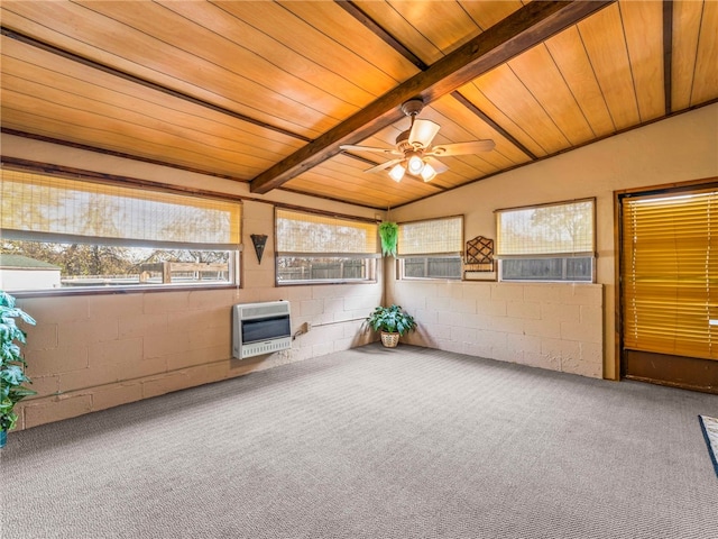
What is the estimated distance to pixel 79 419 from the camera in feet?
9.07

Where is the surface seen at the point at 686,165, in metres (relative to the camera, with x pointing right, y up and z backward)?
(3.33, 1.06, -3.30)

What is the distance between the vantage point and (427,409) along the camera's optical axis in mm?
2947

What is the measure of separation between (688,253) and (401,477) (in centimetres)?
371

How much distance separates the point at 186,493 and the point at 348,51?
2.85 meters

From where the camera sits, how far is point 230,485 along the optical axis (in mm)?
1910

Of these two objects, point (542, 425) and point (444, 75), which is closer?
point (444, 75)

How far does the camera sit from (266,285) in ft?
13.7

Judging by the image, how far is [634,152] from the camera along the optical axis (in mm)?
3561

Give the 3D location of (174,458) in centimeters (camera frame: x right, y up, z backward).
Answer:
(-124, -127, -218)

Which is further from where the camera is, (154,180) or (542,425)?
(154,180)

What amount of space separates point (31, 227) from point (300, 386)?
2.73 metres

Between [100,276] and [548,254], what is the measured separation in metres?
4.94

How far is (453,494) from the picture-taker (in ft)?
5.98

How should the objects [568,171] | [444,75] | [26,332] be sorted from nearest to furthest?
[444,75] → [26,332] → [568,171]

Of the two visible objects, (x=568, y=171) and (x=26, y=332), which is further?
(x=568, y=171)

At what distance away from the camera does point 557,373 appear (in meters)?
3.92

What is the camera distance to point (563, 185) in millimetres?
3988

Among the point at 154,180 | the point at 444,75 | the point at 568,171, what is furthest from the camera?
the point at 568,171

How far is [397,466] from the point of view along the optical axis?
2086 millimetres

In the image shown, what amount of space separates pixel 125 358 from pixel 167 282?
0.83 m

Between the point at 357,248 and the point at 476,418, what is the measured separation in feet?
10.4

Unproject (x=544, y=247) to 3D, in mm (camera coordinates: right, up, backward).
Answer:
(2367, 279, -4129)
